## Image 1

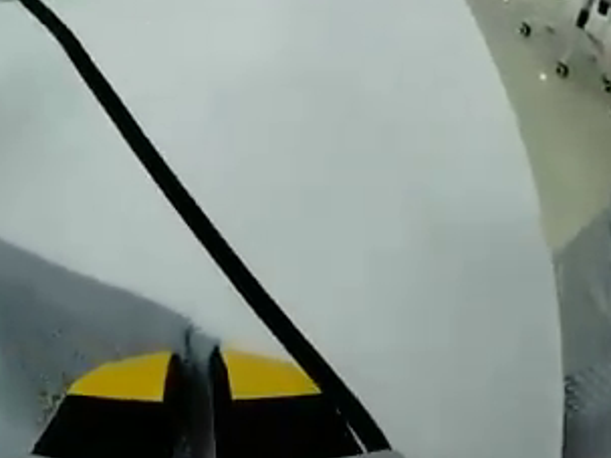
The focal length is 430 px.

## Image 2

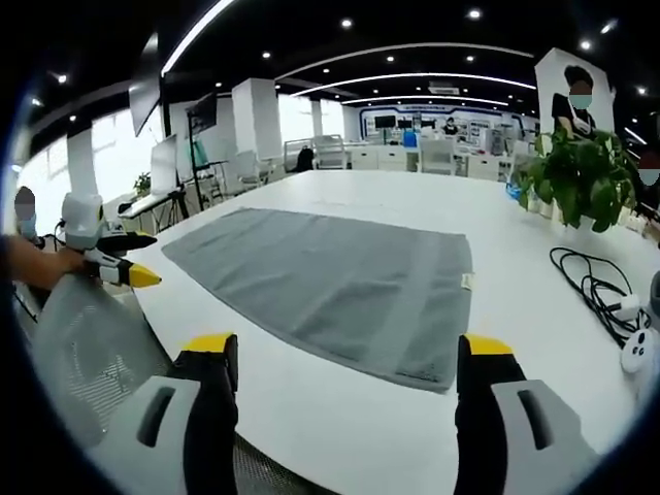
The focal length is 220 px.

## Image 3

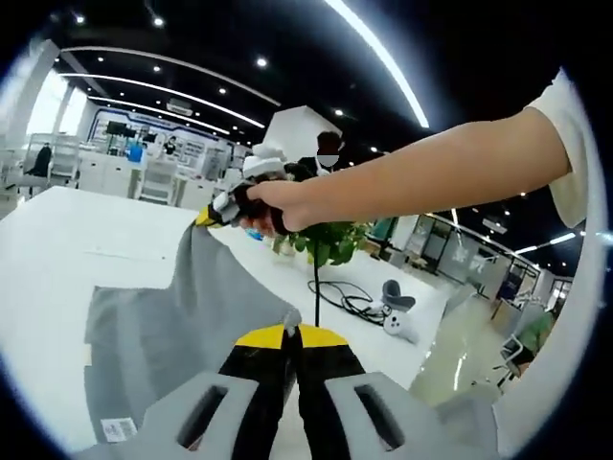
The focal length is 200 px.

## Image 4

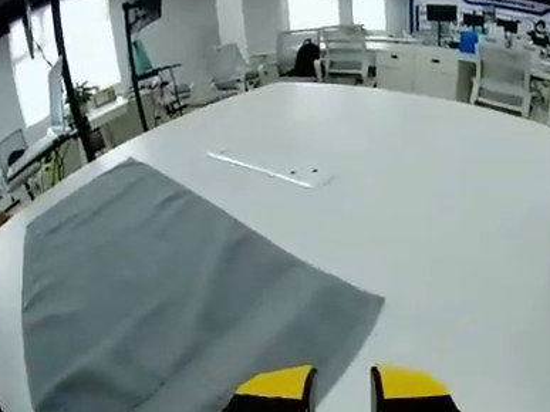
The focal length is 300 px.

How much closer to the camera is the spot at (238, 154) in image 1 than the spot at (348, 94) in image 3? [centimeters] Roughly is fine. 248
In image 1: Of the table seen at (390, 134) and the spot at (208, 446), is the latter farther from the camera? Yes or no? no
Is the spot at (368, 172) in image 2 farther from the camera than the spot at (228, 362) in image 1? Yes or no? yes
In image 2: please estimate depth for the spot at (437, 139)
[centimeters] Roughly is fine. 230
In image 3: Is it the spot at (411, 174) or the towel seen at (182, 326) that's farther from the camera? towel seen at (182, 326)
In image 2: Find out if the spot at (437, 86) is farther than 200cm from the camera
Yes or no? yes
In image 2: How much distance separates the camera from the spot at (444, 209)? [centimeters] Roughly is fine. 55
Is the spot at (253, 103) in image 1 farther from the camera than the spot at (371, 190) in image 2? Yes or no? no
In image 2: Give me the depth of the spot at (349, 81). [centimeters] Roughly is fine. 469
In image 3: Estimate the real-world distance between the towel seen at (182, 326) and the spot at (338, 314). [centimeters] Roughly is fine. 43
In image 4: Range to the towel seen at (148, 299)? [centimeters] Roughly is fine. 29
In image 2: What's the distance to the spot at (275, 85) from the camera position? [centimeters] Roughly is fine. 427
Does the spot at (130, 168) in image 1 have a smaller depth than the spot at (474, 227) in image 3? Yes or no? yes
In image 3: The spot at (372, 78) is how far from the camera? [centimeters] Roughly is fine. 206
